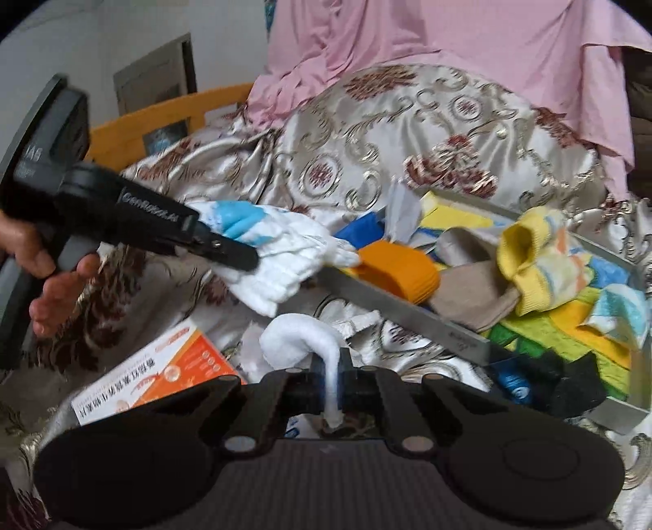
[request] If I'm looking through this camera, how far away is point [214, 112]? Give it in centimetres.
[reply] 65.0 cm
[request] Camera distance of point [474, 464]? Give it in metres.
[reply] 0.045 m
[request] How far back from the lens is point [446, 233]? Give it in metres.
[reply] 0.311 m
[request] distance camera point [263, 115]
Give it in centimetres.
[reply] 66.3 cm
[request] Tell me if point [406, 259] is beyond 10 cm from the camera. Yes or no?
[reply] yes
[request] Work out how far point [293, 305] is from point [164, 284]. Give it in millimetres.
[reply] 146 mm
